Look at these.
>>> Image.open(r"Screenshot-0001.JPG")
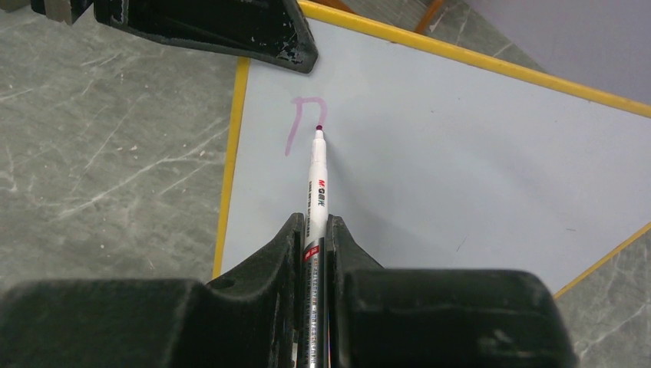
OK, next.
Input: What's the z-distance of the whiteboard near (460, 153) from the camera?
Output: 21 centimeters or so.
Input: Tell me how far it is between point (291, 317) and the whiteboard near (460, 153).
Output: The distance is about 16 centimeters.
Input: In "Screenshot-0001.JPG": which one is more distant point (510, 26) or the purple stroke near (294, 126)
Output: Point (510, 26) is further.
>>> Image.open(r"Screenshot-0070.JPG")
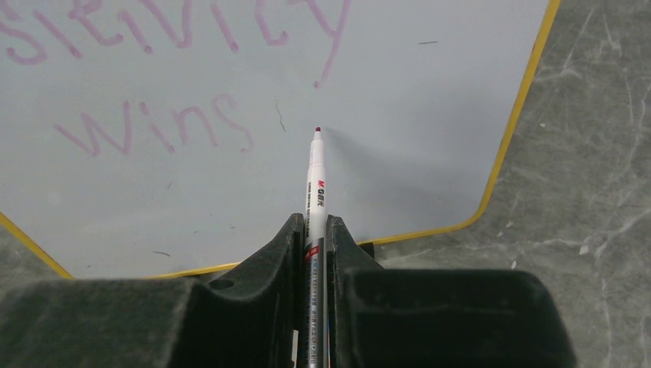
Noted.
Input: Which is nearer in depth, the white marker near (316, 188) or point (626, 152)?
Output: The white marker near (316, 188) sits closer.
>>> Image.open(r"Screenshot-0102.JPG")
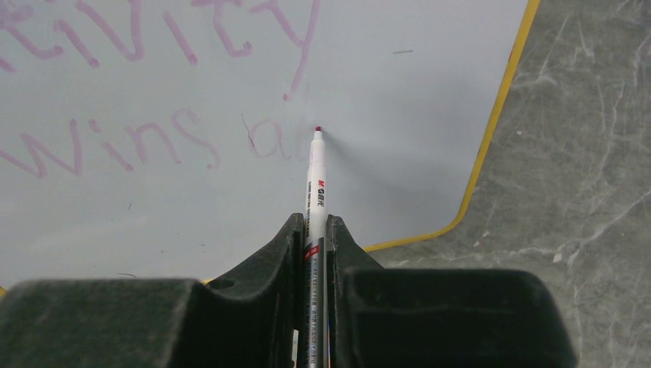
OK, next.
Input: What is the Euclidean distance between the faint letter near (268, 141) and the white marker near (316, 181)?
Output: About 5 centimeters apart.
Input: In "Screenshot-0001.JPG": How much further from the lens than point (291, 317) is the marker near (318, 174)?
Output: 6 centimeters farther.
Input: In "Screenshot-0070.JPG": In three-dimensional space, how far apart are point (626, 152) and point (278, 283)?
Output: About 42 centimeters, straight-line.
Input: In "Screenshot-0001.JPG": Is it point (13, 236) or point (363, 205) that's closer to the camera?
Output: Point (363, 205).
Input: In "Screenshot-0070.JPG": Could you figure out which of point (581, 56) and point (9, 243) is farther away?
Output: Point (581, 56) is further away.
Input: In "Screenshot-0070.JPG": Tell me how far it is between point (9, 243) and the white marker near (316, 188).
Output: Roughly 33 centimeters in a straight line.
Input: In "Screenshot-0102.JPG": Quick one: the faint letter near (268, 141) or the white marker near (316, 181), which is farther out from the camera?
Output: The faint letter is the farther one.
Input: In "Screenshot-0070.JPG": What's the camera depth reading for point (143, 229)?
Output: It's about 24 centimeters away.
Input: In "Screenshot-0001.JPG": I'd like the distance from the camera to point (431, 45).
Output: Its depth is about 16 centimeters.
